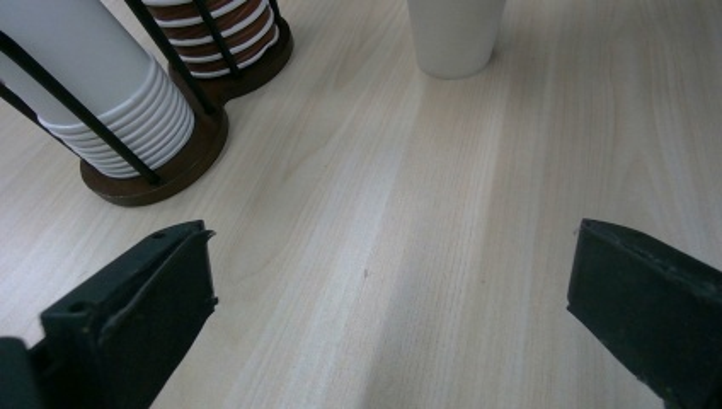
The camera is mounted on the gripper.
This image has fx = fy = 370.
Say the depth of the white cup at 452,38. 23.1 centimetres
Estimate the true distance between the white cup at 452,38 and the surface at 205,374. 23.5 centimetres
camera to the surface at 94,239 distance pls 23.5 centimetres
please estimate depth for the surface at 205,374 17.8 centimetres
